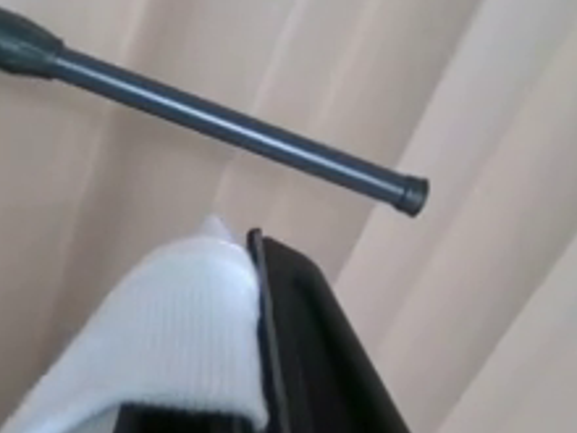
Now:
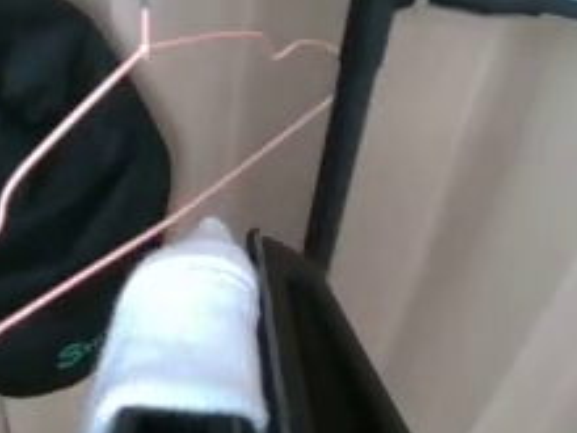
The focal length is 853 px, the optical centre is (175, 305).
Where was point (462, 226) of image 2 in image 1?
[81, 294]
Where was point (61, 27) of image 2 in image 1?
out of view
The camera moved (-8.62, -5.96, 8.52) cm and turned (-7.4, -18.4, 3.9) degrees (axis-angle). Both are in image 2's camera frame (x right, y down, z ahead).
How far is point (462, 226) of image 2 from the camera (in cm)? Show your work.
In image 1: (81, 294)
Lens distortion: small
Without the rotation = (81, 294) rotated by (7.4, 18.4, -3.9) degrees = (354, 178)
Disparity in x = 354 - 462 = -108 px
Pixels from centre = 354 - 175 = 179 px
Depth = (focal length * move right - pixels from centre * move ahead) / disparity = (853 * (-8.62) - 179 * 8.52) / (-108) = (-7352.86 - 1525.08) / (-108) = -8877.94 / (-108) = 82.2 cm
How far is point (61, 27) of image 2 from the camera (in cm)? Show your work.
In image 1: out of view, so can't triangulate
Estimated depth ~ 62.8 cm
